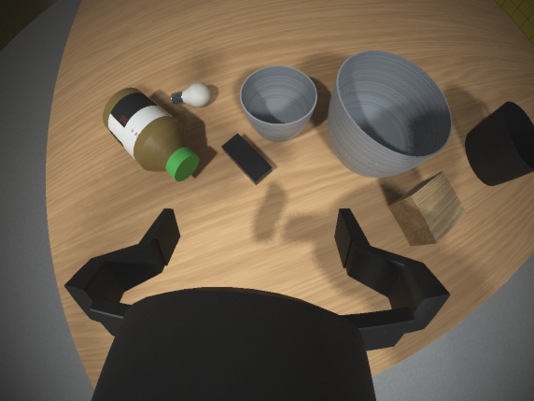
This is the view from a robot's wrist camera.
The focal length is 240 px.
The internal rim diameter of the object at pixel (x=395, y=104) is 104 mm.
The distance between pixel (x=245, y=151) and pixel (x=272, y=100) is 71 mm.
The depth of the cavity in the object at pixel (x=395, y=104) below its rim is 79 mm.
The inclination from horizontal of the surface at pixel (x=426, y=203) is 0°.
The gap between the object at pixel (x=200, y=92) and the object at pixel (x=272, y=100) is 48 mm.
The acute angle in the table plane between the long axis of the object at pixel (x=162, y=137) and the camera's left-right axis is 40°.
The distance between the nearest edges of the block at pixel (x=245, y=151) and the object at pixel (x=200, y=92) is 56 mm.
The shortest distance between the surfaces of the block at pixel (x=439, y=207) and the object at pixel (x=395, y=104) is 18 mm.
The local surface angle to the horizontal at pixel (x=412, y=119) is 80°.
